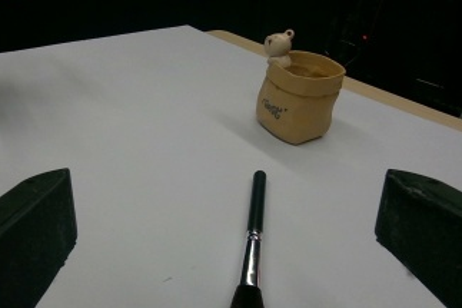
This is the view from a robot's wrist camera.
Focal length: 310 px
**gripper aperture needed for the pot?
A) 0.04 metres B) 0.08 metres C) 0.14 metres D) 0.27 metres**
B

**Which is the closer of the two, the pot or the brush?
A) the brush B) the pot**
A

